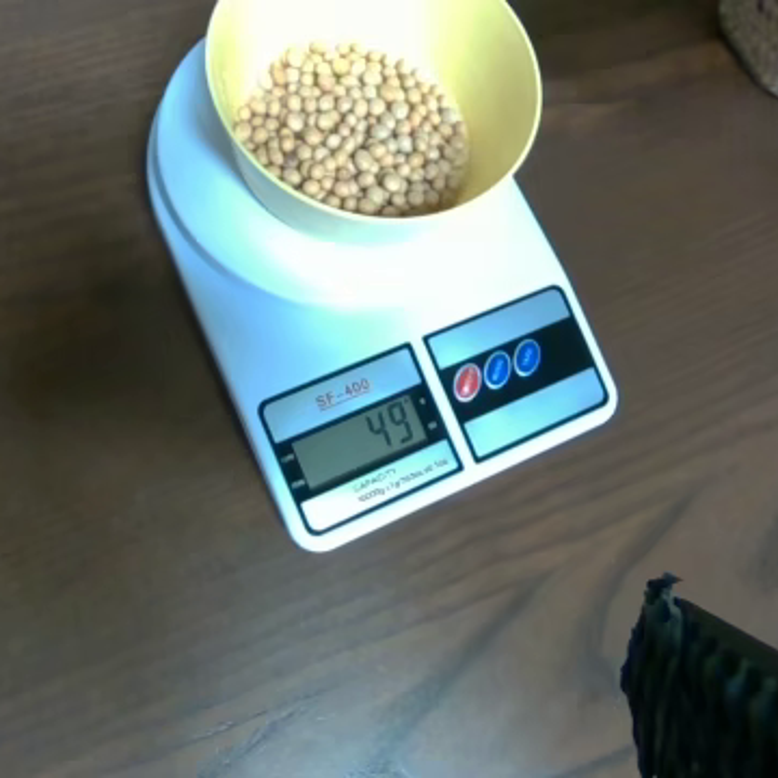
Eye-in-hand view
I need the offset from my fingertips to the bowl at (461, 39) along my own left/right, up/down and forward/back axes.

6.1 centimetres to the right, 7.5 centimetres up, 23.5 centimetres forward.

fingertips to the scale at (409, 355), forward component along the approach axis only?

18.7 centimetres.

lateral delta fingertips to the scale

4.1 centimetres to the right.

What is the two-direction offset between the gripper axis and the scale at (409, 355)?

4.1 centimetres to the right, 3.9 centimetres down.

